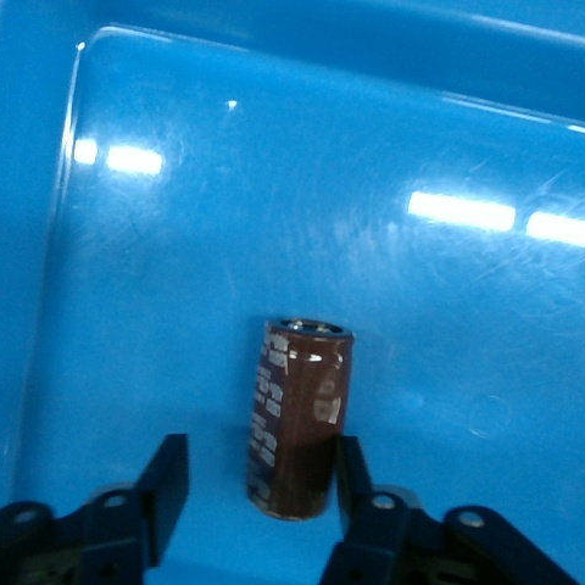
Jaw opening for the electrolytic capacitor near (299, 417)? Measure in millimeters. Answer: Around 30 millimeters, I'd say.
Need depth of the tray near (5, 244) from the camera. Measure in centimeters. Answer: 15.1 centimeters from the camera.
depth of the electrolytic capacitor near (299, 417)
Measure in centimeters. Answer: Depth: 14.9 centimeters.
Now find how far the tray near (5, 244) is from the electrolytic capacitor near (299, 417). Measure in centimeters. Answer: That's roughly 10.9 centimeters.
